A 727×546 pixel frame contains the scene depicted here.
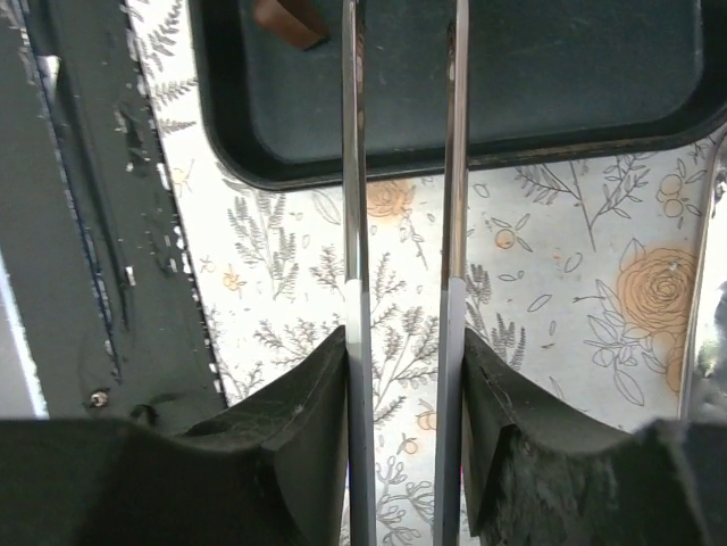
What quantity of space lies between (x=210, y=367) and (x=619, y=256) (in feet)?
0.732

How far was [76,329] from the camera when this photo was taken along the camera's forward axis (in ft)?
0.991

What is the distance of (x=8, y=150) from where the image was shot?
302 mm

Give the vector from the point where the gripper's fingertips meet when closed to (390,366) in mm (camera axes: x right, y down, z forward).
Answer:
(1, 29, 107)

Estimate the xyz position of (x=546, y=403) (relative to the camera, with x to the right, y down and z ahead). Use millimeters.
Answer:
(33, 23, 84)

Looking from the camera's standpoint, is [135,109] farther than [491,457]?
Yes

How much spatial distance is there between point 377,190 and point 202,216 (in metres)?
0.099

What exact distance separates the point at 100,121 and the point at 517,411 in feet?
0.948

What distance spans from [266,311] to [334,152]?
9.2 centimetres

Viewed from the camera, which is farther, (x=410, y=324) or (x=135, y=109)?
(x=135, y=109)

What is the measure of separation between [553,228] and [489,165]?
4.7 cm

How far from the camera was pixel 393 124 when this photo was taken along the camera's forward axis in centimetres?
24.1

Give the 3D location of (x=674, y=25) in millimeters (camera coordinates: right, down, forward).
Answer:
(135, -108, 202)

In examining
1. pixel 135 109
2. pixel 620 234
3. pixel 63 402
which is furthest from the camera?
pixel 63 402

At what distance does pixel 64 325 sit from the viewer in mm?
305

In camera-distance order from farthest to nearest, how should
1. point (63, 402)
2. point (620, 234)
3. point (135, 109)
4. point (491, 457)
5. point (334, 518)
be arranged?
point (63, 402) > point (135, 109) > point (620, 234) > point (334, 518) > point (491, 457)

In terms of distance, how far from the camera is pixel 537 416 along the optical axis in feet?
0.256

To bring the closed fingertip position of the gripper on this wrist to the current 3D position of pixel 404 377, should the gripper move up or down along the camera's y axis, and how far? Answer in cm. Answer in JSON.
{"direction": "down", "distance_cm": 3.4}

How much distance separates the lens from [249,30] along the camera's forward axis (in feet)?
0.836

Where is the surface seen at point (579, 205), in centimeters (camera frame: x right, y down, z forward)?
(10.1, -3.2, 22.1)

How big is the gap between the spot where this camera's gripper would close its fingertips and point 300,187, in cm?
10.9

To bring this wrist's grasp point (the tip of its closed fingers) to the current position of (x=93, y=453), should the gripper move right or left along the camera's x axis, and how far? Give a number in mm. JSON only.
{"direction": "left", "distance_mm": 31}

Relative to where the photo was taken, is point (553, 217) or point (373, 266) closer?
point (553, 217)

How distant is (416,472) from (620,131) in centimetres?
19.5

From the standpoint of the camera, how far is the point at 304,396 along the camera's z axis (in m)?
0.091

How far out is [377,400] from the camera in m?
0.259

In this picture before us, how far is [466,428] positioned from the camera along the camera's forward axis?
0.371ft
